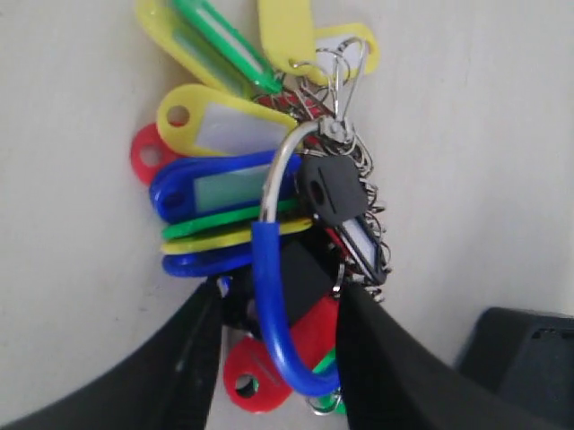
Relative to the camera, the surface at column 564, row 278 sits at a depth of 32.1 cm.
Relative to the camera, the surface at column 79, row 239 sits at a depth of 12.4 cm.
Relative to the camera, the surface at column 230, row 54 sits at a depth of 13.3 cm.
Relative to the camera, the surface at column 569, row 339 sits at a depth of 28.1 cm.
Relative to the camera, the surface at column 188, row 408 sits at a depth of 7.6 cm.
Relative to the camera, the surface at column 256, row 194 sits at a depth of 12.4 cm.
